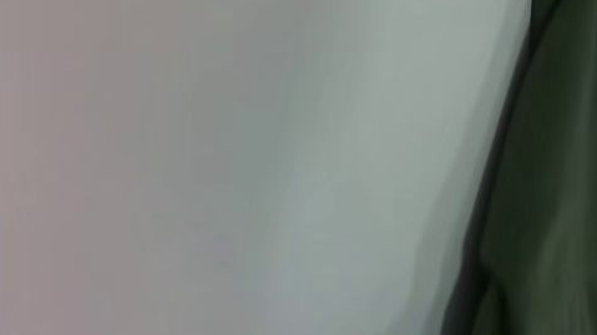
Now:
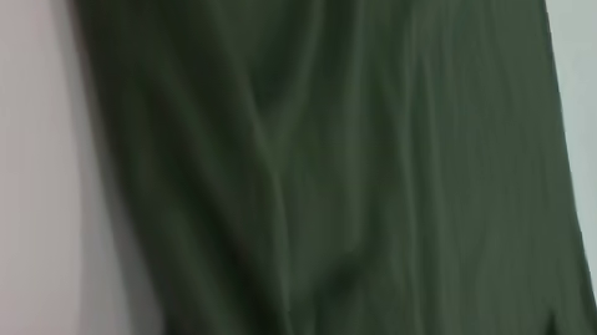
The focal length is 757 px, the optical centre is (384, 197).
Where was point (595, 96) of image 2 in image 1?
out of view
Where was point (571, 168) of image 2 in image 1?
out of view
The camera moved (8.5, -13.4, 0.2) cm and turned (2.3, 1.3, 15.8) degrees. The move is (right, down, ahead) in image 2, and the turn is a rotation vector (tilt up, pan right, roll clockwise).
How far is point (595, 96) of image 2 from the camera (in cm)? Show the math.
Same point in image 1: out of view, so can't triangulate
Depth ≈ 75.9 cm
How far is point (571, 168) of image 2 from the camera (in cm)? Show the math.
Same point in image 1: out of view, so can't triangulate
Depth ≈ 63.7 cm
